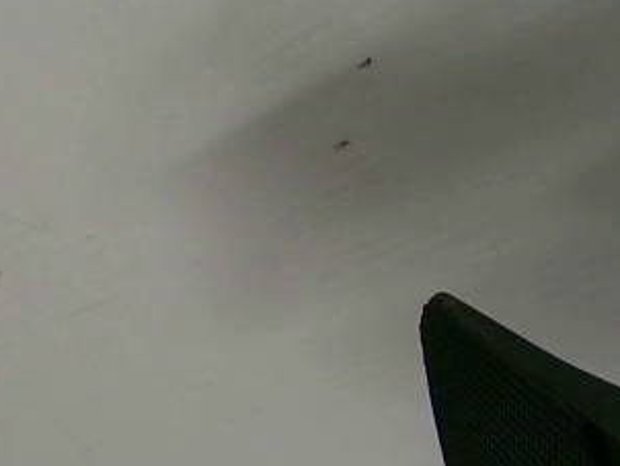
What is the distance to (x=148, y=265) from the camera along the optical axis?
237mm

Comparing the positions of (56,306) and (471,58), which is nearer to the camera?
(471,58)

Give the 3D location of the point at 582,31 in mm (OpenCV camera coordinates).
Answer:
(56, -42, 174)

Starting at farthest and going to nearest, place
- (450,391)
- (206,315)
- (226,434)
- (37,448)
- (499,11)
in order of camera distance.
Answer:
(37,448), (226,434), (206,315), (499,11), (450,391)

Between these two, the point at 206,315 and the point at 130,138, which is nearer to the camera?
the point at 130,138

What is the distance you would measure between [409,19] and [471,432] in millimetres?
95

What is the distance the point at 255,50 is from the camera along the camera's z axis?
0.192 m

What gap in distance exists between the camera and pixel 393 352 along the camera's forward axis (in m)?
0.233

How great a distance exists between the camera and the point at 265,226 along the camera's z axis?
0.720ft

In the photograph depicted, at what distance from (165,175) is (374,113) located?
0.061 m

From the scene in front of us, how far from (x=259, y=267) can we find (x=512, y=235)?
69 millimetres

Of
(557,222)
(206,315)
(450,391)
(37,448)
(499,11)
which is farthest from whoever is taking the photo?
(37,448)

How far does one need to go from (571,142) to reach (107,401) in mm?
175

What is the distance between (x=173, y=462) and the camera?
0.932 ft

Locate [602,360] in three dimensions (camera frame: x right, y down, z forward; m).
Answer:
(0.075, 0.033, 0.218)

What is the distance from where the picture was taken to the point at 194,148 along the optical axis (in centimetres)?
21.2

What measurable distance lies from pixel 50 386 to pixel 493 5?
7.73 inches

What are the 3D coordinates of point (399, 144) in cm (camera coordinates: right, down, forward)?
(2.1, -2.1, 19.8)

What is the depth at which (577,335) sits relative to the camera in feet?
0.706

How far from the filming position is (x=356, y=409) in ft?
0.814

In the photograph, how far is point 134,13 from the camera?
0.636 feet

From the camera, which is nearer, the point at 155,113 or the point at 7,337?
the point at 155,113
